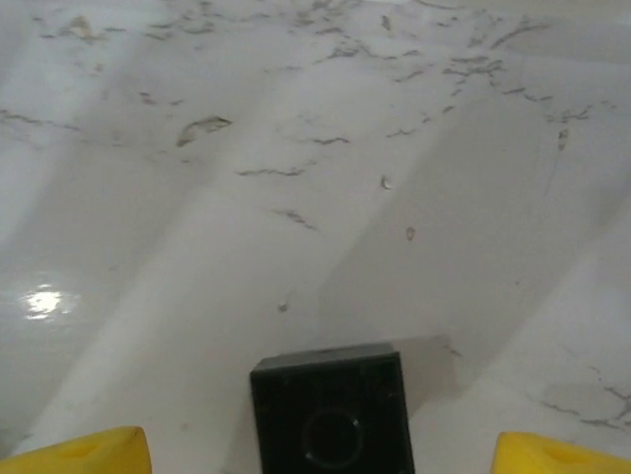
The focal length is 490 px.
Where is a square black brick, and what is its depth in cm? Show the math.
Position in the image: (335, 435)
Endpoints: (260, 442), (408, 423)
Span in pixels = √((408 - 260)² + (442 - 423)²) = 149 px
True span ≈ 3.1 cm
Distance from the camera = focal length × true span / span in pixels = 490 × 3.1 / 149 = 10.2 cm
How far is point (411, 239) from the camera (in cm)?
12.2
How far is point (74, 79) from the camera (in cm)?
12.6
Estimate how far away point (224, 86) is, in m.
0.125
